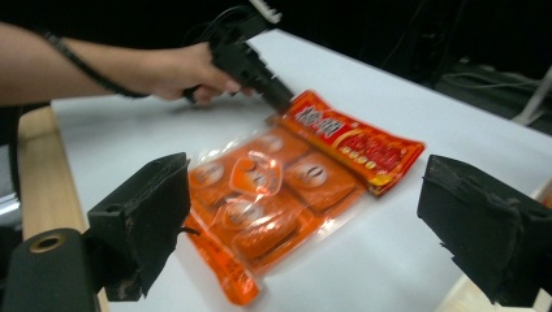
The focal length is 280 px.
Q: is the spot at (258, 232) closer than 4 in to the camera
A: no
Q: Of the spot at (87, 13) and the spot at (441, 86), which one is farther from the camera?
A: spot at (441, 86)
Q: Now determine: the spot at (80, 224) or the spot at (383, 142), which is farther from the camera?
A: spot at (383, 142)
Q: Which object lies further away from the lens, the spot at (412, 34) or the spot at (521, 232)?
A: spot at (412, 34)
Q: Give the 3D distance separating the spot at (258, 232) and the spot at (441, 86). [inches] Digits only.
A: 74.3
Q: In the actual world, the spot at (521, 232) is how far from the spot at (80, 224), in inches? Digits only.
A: 13.1
